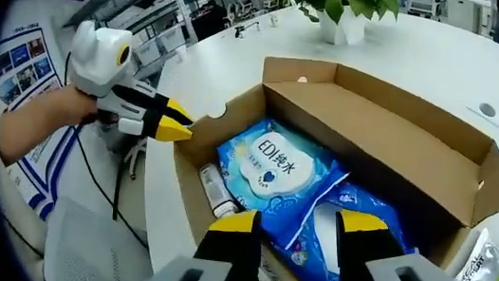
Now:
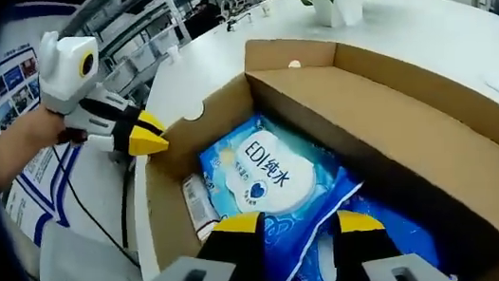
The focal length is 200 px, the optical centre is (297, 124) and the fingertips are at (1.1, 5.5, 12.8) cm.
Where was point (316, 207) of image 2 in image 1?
[314, 189]
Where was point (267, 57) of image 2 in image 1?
[280, 72]
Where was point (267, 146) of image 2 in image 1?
[277, 144]
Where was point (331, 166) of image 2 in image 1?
[327, 160]
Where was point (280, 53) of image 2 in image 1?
[291, 69]
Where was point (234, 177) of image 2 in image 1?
[248, 167]
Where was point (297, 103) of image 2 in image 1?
[304, 111]
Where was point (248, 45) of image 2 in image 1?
[266, 61]
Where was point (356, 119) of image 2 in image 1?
[349, 127]
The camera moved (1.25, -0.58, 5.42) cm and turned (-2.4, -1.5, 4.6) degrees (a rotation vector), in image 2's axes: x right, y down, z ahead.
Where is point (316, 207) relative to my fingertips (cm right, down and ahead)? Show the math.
In image 1: (314, 189)
Lens distortion: small
Corrected for the turn = (314, 189) rotated by (2.4, 1.5, -4.6) degrees = (324, 178)
Disparity in y = 178 - 207 = -29 px
Pixels from centre = 178 - 124 = 54 px
Depth = (focal length * move down - pixels from centre * move ahead) / disparity = (200 * (-0.58) - 54 * 5.42) / (-29) = (-116 - 292.68) / (-29) = -408.68 / (-29) = 14.1 cm
Right of the camera ~ 1.4 cm
Down from the camera ~ 6.2 cm
From the fingertips = (right, down, depth) - fingertips = (1.4, 6.2, 14.1) - (1.1, 5.5, 12.8) = (0.3, 0.7, 1.3) cm
Between the fingers? maybe
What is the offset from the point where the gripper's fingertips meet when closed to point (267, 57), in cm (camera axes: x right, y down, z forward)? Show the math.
In image 1: (280, 72)
Lens distortion: small
Corrected for the turn = (280, 72) rotated by (2.4, 1.5, -4.6) degrees = (281, 64)
Disparity in x = 281 - 267 = 14 px
Pixels from centre = 281 - 297 = -16 px
Depth = (focal length * move right - pixels from centre * move ahead) / disparity = (200 * 1.25 - (-16) * 5.42) / 14 = (250 - (-86.72)) / 14 = 336.72 / 14 = 24.1 cm
Right of the camera ~ -3.9 cm
Down from the camera ~ -8.5 cm
From the fingertips = (right, down, depth) - fingertips = (-3.9, -8.5, 24.1) - (1.1, 5.5, 12.8) = (-5.0, -14.0, 11.3) cm
Between the fingers? no
